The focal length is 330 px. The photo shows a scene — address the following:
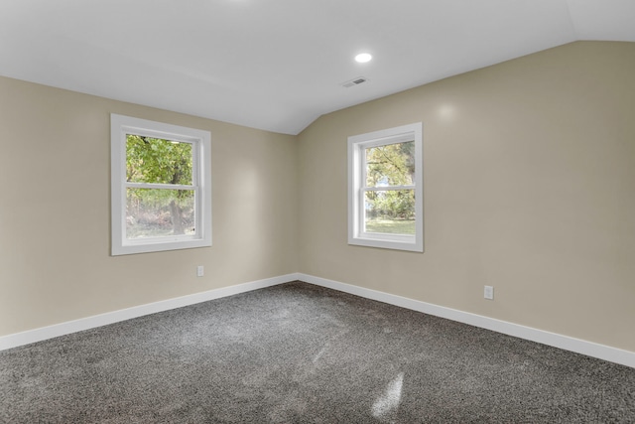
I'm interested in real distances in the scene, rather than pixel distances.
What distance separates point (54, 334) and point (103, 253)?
2.61ft

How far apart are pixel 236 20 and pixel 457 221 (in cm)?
268

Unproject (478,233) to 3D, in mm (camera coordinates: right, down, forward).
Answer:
(1574, 213, 3178)

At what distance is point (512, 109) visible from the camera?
9.65 feet

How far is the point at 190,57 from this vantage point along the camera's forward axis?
2.84 m

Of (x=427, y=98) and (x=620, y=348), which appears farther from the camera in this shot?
(x=427, y=98)

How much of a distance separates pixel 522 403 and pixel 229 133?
13.1 ft

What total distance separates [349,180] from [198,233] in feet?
6.77

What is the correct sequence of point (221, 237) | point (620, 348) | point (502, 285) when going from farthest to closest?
point (221, 237) > point (502, 285) > point (620, 348)

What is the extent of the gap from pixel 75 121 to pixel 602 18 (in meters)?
4.32

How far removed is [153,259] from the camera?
362cm

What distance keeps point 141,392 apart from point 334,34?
285cm

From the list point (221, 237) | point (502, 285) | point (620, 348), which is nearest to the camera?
point (620, 348)

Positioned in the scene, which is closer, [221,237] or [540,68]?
[540,68]

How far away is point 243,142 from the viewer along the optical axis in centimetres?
443

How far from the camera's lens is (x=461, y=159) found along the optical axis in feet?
10.8

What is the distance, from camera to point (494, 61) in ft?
9.73

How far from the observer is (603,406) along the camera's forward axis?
1.92 m

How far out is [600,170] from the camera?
250cm

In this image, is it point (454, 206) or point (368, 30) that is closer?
point (368, 30)

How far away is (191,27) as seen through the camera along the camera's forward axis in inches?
92.7

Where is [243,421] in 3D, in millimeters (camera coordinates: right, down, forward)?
(-409, 1158, 1801)

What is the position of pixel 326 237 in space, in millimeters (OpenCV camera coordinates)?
(135, 369, 4652)
